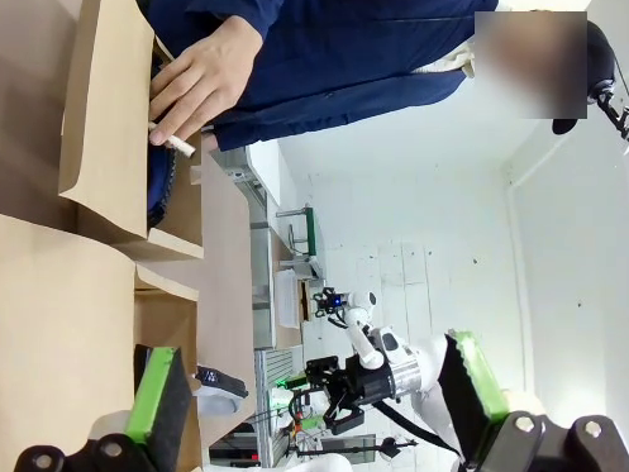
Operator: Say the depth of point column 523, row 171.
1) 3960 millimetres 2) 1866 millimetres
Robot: 1
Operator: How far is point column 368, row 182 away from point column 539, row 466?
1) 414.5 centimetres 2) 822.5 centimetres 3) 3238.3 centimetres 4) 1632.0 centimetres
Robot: 1
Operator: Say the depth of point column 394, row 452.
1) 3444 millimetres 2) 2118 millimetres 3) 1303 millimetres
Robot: 2
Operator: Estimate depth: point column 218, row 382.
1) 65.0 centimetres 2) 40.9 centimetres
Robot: 1
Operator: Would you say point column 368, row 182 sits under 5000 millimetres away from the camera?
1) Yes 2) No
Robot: 1
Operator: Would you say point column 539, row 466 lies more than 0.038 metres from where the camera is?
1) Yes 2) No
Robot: 1
